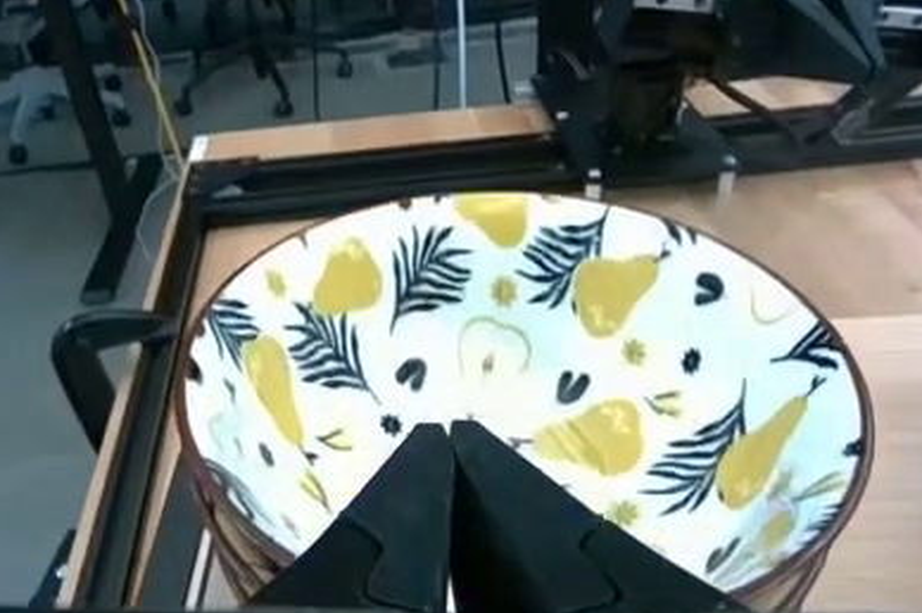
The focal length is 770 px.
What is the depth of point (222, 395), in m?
0.147
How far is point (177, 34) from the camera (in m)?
3.520
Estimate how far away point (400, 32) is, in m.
3.587
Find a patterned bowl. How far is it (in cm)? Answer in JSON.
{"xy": [547, 314], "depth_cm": 18.1}
